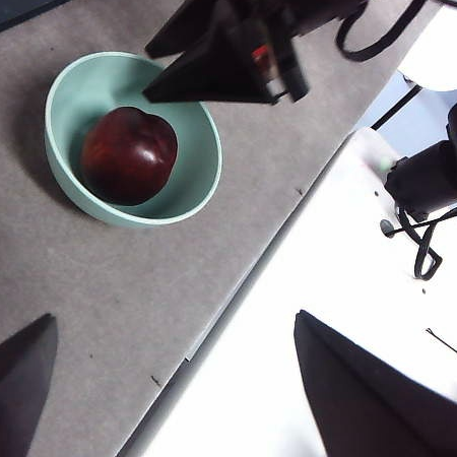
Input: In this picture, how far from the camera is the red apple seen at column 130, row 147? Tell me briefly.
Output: 11.1 inches or so.
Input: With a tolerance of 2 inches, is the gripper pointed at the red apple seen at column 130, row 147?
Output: yes
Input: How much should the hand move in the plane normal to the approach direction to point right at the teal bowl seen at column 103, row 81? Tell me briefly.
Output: Shift 2.0 inches to the left and 1.8 inches up.
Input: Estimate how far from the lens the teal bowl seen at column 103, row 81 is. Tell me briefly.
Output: I'd say 12.4 inches.
